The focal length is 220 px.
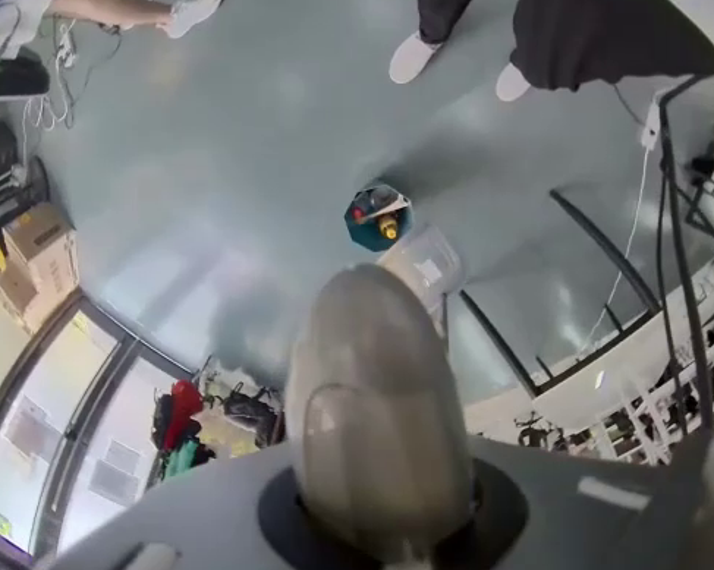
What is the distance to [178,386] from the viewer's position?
1.445 metres

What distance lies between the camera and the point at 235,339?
1.550 metres

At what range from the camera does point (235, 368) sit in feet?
5.973

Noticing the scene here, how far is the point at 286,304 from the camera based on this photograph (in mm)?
1302

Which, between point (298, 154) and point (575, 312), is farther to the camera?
point (575, 312)

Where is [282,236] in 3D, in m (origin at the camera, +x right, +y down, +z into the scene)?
(-0.356, -0.235, 1.039)

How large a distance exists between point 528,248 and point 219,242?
5.247ft

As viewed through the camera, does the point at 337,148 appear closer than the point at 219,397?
Yes

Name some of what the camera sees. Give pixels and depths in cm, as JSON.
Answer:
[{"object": "dustpan", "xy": [421, 260], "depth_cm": 107.5}, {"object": "floor", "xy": [242, 147], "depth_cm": 79.6}, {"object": "dark trash can", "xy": [377, 213], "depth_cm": 77.3}]

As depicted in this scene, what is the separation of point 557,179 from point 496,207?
1.111ft

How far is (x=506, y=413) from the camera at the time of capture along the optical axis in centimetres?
228.8

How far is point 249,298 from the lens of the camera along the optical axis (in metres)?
1.290

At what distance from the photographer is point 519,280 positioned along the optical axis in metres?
1.091

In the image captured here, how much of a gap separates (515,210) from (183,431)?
2588 millimetres

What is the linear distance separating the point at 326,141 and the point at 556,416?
1.456 metres

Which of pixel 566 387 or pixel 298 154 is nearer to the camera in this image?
pixel 566 387

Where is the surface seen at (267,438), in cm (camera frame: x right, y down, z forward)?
(-86.5, 140.7, 170.0)

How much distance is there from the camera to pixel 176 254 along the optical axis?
3.649 ft
